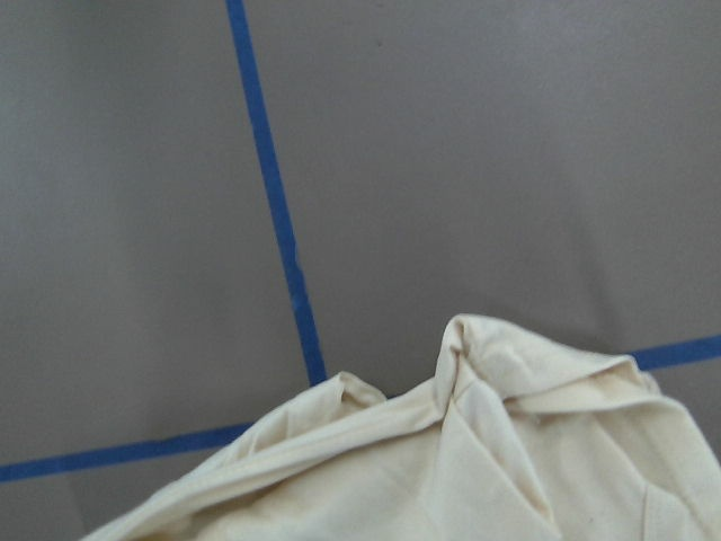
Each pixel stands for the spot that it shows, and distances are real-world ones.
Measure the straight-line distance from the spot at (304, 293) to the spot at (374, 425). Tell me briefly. ~7.6cm
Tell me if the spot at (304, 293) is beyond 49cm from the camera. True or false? False.
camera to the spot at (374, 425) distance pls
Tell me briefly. 24.4cm or so.
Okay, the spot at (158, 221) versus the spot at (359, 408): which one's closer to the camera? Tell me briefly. The nearer one is the spot at (359, 408).
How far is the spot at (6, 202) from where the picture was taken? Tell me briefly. Roughly 31.6cm from the viewpoint.
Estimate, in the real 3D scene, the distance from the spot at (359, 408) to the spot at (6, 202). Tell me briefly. That's roughly 25.0cm.
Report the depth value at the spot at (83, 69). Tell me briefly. The spot at (83, 69) sits about 31.1cm away.
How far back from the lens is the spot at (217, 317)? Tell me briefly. I'd estimate 28.1cm.
